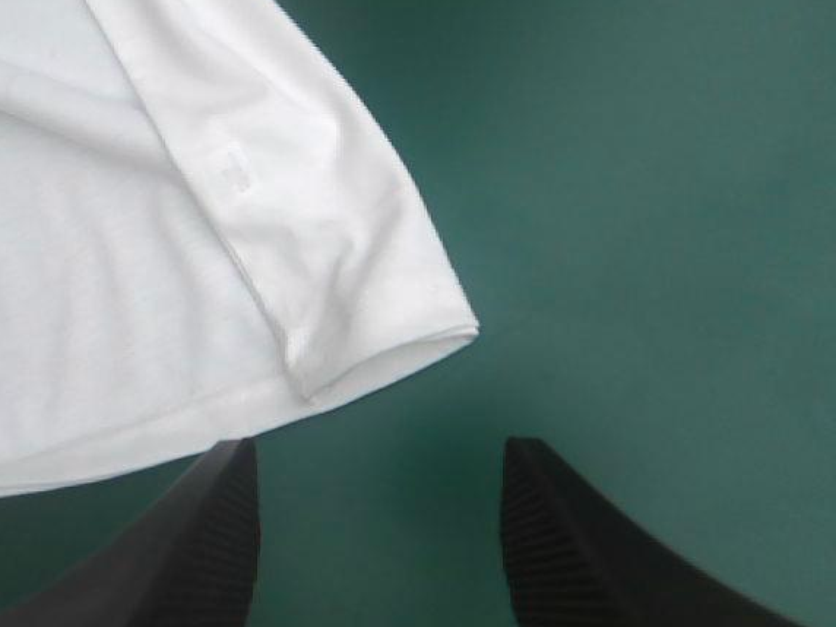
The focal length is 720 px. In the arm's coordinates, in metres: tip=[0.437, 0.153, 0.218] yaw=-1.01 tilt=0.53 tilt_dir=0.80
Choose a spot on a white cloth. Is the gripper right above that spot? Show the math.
White cloth: at (171, 250)
Where the gripper would land: (420, 450)
Error right in the image ≈ -0.099 m
Error up in the image ≈ 0.074 m
Image right, in the arm's axes = (cos(yaw), sin(yaw)) = (cos(-1.01), sin(-1.01)) = (0.532, -0.847)
Image up, in the arm's axes = (-sin(yaw), cos(yaw)) = (0.847, 0.532)
Move = error right × image right + error up × image up = -0.099 × (0.532, -0.847) + 0.074 × (0.847, 0.532) = (0.010, 0.123) m
New position = tip + move = (0.437, 0.153) + (0.010, 0.123) = (0.447, 0.276) m
Distance to move = √(0.010² + 0.123²) = 0.123 m
Lined up (within 0.02 m)? 0.123 ≥ 0.02, so no
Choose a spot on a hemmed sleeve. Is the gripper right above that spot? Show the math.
Hemmed sleeve: at (295, 177)
Where the gripper would land: (420, 450)
Error right in the image ≈ -0.050 m
Error up in the image ≈ 0.102 m
Image right, in the arm's axes = (cos(yaw), sin(yaw)) = (cos(-1.01), sin(-1.01)) = (0.532, -0.847)
Image up, in the arm's axes = (-sin(yaw), cos(yaw)) = (0.847, 0.532)
Move = error right × image right + error up × image up = -0.050 × (0.532, -0.847) + 0.102 × (0.847, 0.532) = (0.060, 0.097) m
New position = tip + move = (0.437, 0.153) + (0.060, 0.097) = (0.497, 0.250) m
Distance to move = √(0.060² + 0.097²) = 0.114 m
Lined up (within 0.02 m)? 0.114 ≥ 0.02, so no
